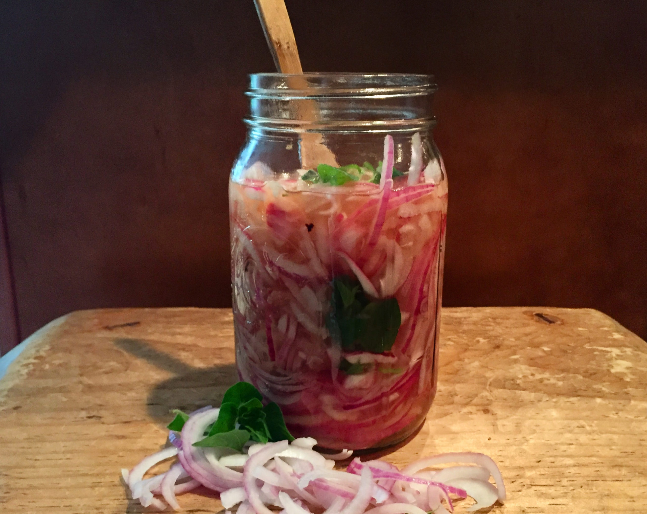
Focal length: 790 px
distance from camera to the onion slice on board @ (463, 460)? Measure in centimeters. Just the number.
36.1
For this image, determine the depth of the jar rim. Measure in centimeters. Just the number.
34.3
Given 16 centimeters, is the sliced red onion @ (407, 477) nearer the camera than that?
no
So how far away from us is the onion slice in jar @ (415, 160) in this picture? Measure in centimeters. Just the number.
36.4
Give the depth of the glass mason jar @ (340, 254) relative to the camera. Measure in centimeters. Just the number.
34.3
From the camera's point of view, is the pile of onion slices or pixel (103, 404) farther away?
pixel (103, 404)
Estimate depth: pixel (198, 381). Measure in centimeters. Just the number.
44.8
